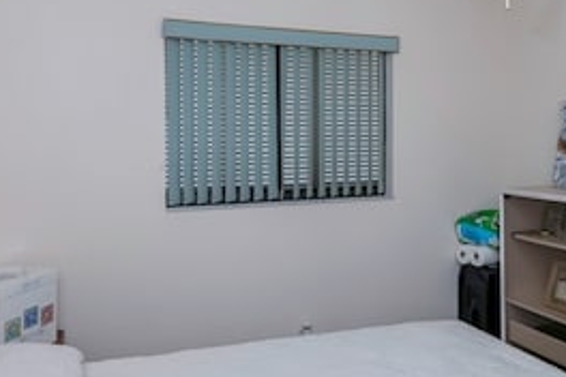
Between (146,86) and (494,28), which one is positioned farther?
(494,28)

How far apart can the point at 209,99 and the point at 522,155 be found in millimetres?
1882

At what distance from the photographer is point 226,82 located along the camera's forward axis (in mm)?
2767

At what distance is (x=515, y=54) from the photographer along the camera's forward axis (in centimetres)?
322

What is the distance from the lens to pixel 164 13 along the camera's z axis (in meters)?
2.63

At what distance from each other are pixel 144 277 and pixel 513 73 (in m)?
2.42

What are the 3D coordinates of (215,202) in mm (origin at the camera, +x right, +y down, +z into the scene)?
(-329, 59, 2816)

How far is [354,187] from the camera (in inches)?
121

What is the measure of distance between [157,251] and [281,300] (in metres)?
0.69

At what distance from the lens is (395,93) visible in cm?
307

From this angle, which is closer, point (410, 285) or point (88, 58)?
point (88, 58)

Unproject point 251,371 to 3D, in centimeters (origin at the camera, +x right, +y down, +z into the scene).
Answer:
(-9, 61, 191)

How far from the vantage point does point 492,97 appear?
3.28 meters

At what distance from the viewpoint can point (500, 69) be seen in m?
3.28

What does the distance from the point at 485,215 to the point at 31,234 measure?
7.75ft

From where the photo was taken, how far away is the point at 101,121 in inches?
102

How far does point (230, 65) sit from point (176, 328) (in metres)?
1.33

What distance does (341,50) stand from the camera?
297 centimetres

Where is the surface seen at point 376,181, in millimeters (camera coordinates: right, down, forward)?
(548, -54, 3116)

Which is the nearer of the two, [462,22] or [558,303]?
[558,303]

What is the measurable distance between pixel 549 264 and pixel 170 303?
6.36ft
